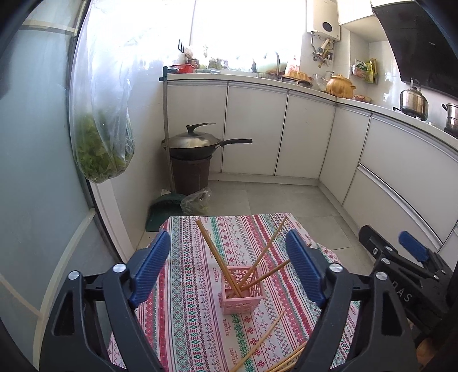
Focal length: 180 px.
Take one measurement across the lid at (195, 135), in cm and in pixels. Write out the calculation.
Actual span ≈ 23.6 cm
Edges: (168, 139), (210, 133)
Apparent span = √((210 - 168)² + (139 - 133)²) = 42 px
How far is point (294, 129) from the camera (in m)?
1.14
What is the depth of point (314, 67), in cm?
131.8
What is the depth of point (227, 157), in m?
1.23
